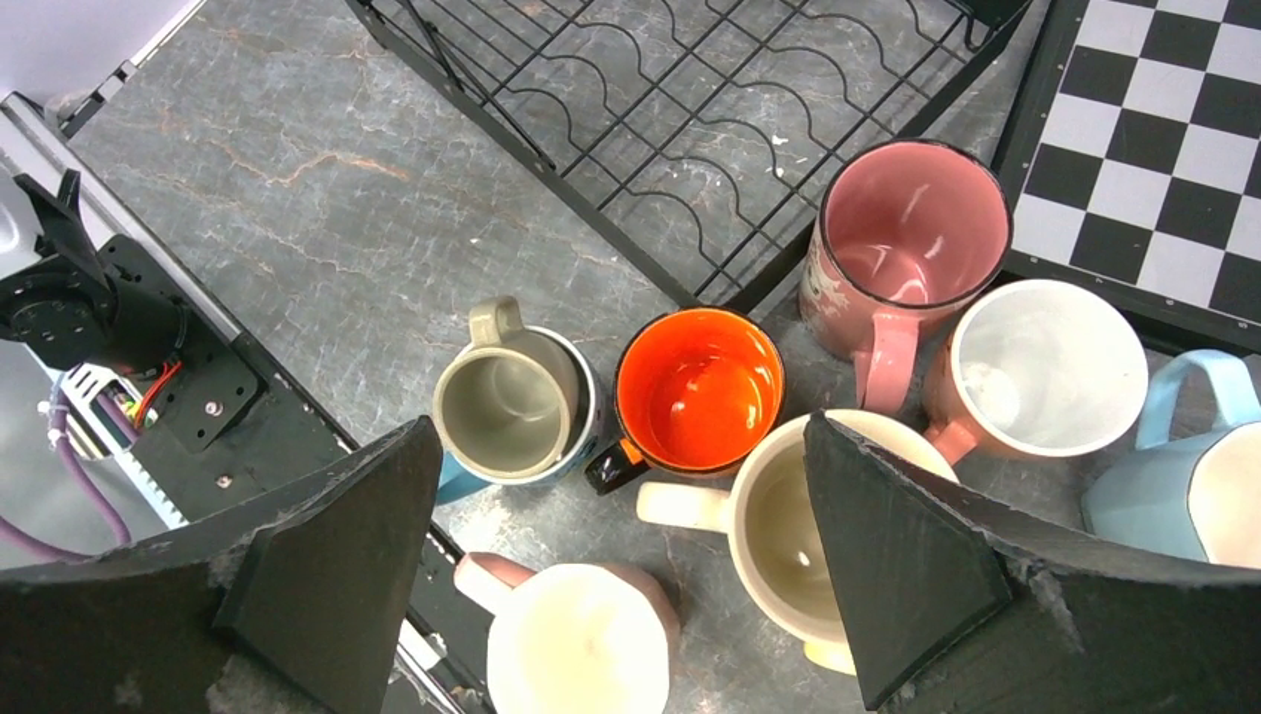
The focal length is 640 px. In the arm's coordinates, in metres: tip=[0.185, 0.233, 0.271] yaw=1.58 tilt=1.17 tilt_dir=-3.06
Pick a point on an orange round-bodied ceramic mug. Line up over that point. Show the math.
Orange round-bodied ceramic mug: at (698, 390)
Going straight down, the gripper lands at: (676, 483)
Error right in the picture ≈ 0.005 m
Error up in the picture ≈ 0.068 m
Picture right, in the arm's axes = (cos(yaw), sin(yaw)) = (cos(1.58), sin(1.58)) = (-0.009, 1.000)
Picture up, in the arm's axes = (-sin(yaw), cos(yaw)) = (-1.000, -0.009)
Move = error right × picture right + error up × picture up = 0.005 × (-0.009, 1.000) + 0.068 × (-1.000, -0.009) = (-0.068, 0.004) m
Target = tip + move = (0.185, 0.233) + (-0.068, 0.004) = (0.117, 0.237) m
Length of the move = √((-0.068)² + 0.004²) = 0.068 m
Lined up already (within 0.02 m)? 0.068 ≥ 0.02, so no
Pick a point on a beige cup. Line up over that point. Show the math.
Beige cup: at (506, 393)
Going straight down, the gripper lands at: (676, 483)
Error right in the picture ≈ -0.091 m
Error up in the picture ≈ 0.051 m
Picture right, in the arm's axes = (cos(yaw), sin(yaw)) = (cos(1.58), sin(1.58)) = (-0.009, 1.000)
Picture up, in the arm's axes = (-sin(yaw), cos(yaw)) = (-1.000, -0.009)
Move = error right × picture right + error up × picture up = -0.091 × (-0.009, 1.000) + 0.051 × (-1.000, -0.009) = (-0.050, -0.091) m
Target = tip + move = (0.185, 0.233) + (-0.050, -0.091) = (0.135, 0.142) m
Length of the move = √((-0.050)² + (-0.091)²) = 0.104 m
Lined up already (within 0.02 m)? 0.104 ≥ 0.02, so no
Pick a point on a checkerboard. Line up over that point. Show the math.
Checkerboard: at (1132, 162)
Going straight down, the gripper lands at: (676, 483)
Error right in the picture ≈ 0.262 m
Error up in the picture ≈ 0.186 m
Picture right, in the arm's axes = (cos(yaw), sin(yaw)) = (cos(1.58), sin(1.58)) = (-0.009, 1.000)
Picture up, in the arm's axes = (-sin(yaw), cos(yaw)) = (-1.000, -0.009)
Move = error right × picture right + error up × picture up = 0.262 × (-0.009, 1.000) + 0.186 × (-1.000, -0.009) = (-0.188, 0.260) m
Target = tip + move = (0.185, 0.233) + (-0.188, 0.260) = (-0.003, 0.493) m
Length of the move = √((-0.188)² + 0.260²) = 0.321 m
Lined up already (within 0.02 m)? 0.321 ≥ 0.02, so no
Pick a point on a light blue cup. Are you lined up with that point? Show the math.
Light blue cup: at (1157, 506)
Going straight down, the gripper lands at: (676, 483)
Error right in the picture ≈ 0.206 m
Error up in the picture ≈ -0.011 m
Picture right, in the arm's axes = (cos(yaw), sin(yaw)) = (cos(1.58), sin(1.58)) = (-0.009, 1.000)
Picture up, in the arm's axes = (-sin(yaw), cos(yaw)) = (-1.000, -0.009)
Move = error right × picture right + error up × picture up = 0.206 × (-0.009, 1.000) + (-0.011) × (-1.000, -0.009) = (0.009, 0.206) m
Target = tip + move = (0.185, 0.233) + (0.009, 0.206) = (0.194, 0.439) m
Length of the move = √(0.009² + 0.206²) = 0.206 m
Lined up (within 0.02 m)? 0.206 ≥ 0.02, so no
